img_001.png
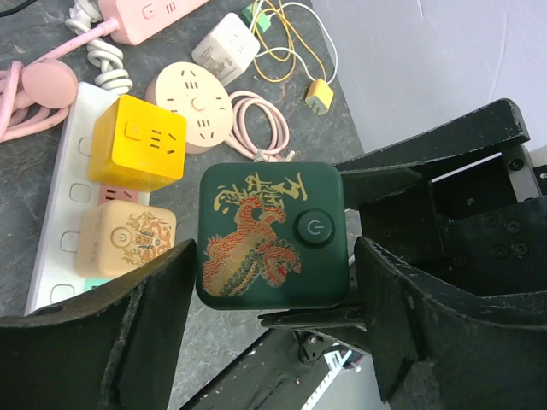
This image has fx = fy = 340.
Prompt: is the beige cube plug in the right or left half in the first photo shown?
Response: left

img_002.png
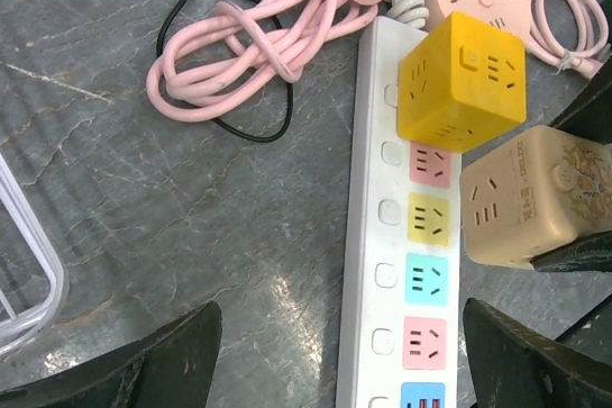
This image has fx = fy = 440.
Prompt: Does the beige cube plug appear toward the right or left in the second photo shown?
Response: right

